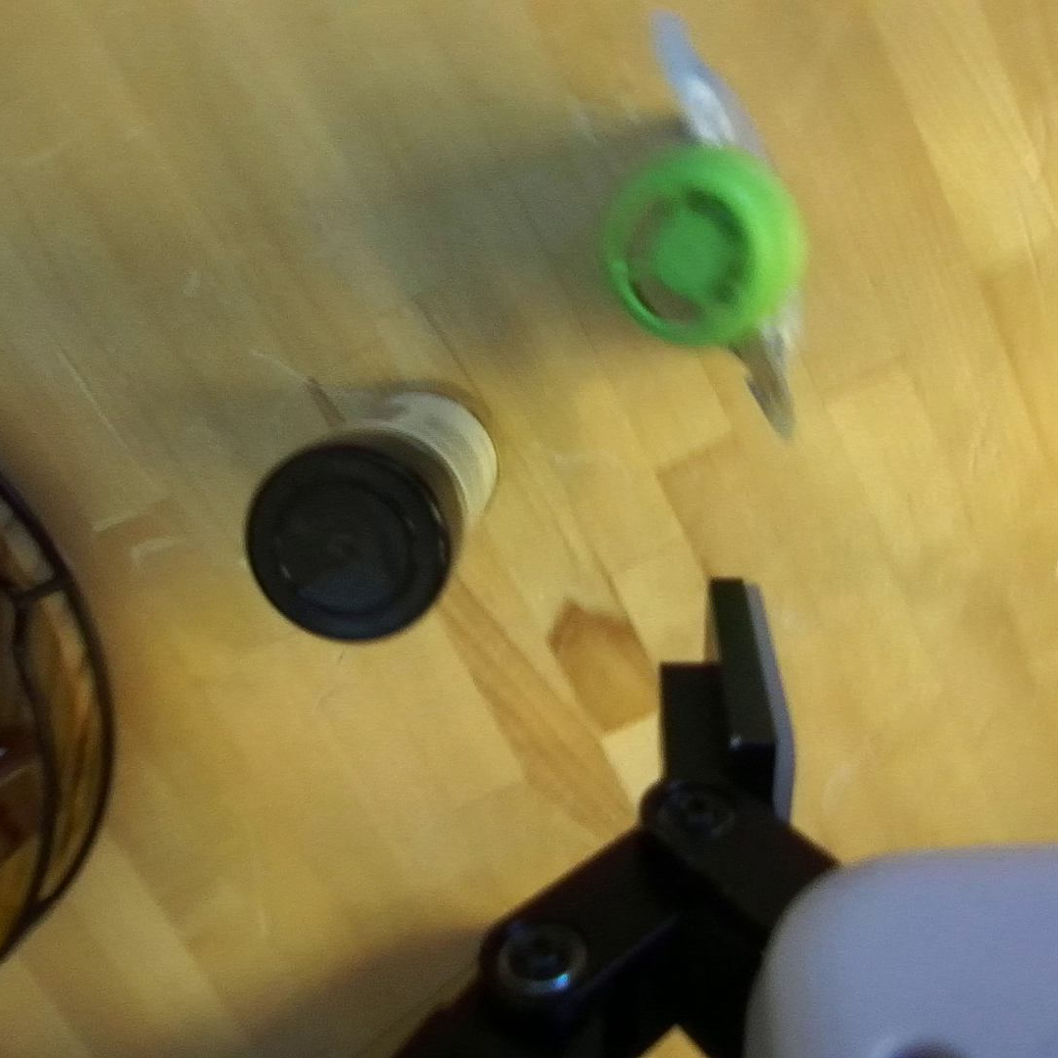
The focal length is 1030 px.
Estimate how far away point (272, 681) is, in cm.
34.5
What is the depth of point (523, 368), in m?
0.318
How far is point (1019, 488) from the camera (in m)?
0.328
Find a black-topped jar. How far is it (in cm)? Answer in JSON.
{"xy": [373, 501], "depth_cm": 21.8}
